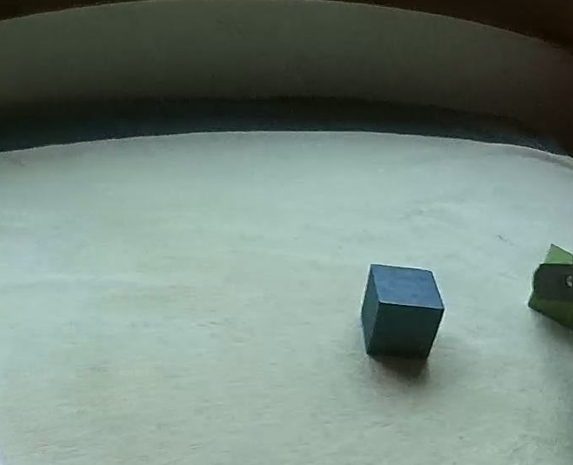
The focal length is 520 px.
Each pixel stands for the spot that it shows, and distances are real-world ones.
- spatial distance point [490, 269] to point [191, 369]: 197 mm.
- distance from camera to point [225, 97]: 560 mm.
- point [241, 365] distance to camera: 213 mm.
- viewer distance to point [304, 190]: 365 mm.
- measured distance point [225, 97] to point [268, 191]: 241 mm.
- measured depth of point [490, 269]: 305 mm.
- point [413, 103] z-depth: 618 mm.
